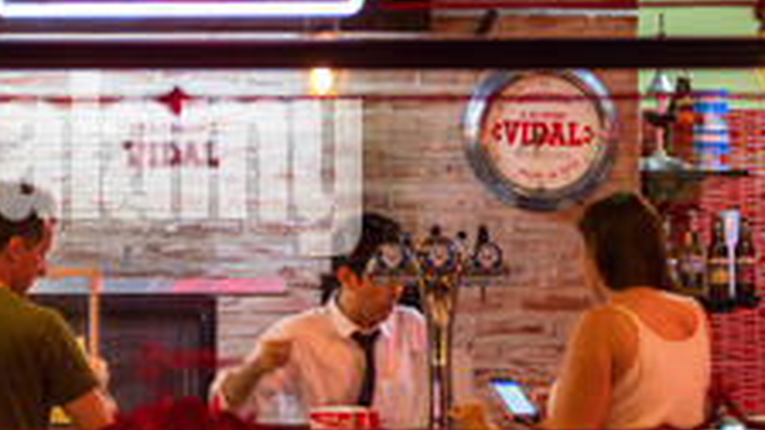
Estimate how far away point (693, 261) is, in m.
8.22
